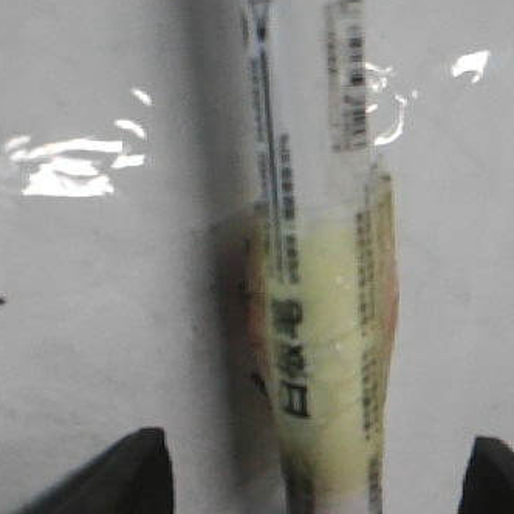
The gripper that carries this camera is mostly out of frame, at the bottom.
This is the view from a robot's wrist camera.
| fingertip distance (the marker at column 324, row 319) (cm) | 3.1 |
